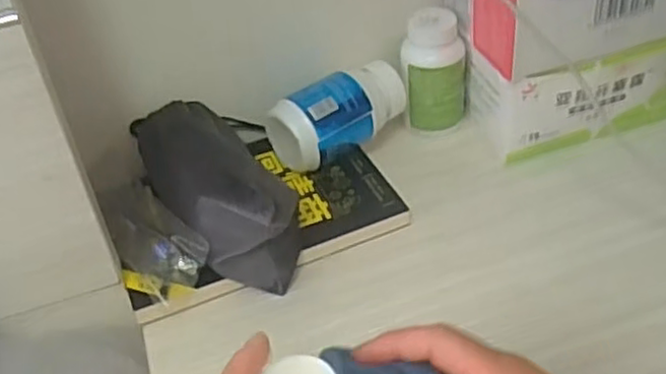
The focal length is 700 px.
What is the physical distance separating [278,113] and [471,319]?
20.8 cm

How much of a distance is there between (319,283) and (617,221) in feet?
0.733

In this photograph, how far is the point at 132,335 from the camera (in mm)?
482

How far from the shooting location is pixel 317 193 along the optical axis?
0.546 metres

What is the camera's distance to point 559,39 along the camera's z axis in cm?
50.8

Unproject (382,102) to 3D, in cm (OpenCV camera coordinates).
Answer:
(4.0, -6.9, 56.9)

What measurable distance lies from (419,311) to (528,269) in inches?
3.34

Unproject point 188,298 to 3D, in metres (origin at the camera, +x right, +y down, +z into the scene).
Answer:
(-0.101, 0.077, 0.489)

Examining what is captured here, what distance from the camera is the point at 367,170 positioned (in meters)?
0.562

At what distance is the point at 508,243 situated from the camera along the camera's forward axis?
52.2 centimetres

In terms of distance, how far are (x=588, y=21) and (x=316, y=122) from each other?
211 millimetres

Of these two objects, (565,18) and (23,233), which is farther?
(565,18)

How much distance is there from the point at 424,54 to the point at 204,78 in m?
0.181

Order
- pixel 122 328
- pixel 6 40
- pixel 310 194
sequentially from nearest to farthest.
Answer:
pixel 6 40, pixel 122 328, pixel 310 194

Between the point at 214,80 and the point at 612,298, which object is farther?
the point at 214,80

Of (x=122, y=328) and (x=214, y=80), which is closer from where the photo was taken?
(x=122, y=328)

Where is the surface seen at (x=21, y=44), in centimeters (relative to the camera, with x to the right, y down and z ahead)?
(-17.5, -8.0, 39.6)

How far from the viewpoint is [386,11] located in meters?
0.583

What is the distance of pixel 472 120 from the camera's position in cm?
60.7

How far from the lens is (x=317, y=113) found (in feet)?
1.743

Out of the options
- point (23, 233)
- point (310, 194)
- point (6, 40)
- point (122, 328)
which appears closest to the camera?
point (6, 40)

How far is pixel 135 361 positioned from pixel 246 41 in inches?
10.60

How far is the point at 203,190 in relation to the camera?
0.459 metres
